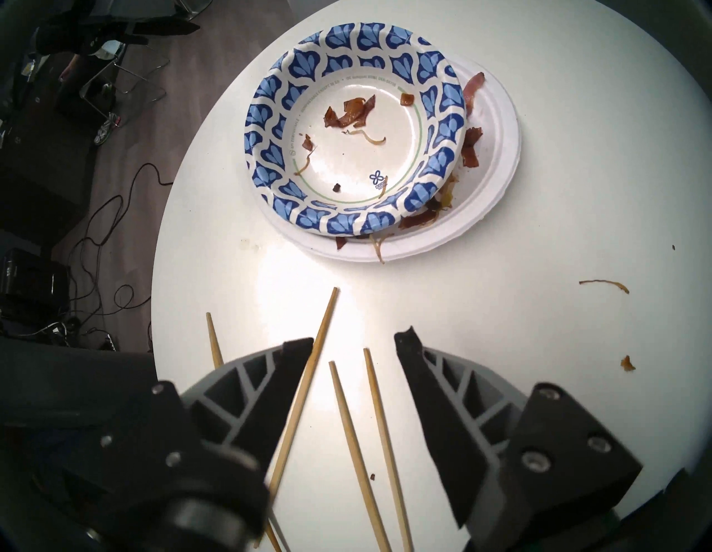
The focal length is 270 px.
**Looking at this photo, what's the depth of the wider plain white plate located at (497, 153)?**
0.211 m

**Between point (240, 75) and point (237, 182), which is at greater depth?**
Point (240, 75)

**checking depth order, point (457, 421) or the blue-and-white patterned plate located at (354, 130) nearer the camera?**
Point (457, 421)

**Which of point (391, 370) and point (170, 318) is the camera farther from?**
Point (170, 318)

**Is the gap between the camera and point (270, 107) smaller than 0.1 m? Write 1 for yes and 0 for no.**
0

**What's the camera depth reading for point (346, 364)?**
0.213 m

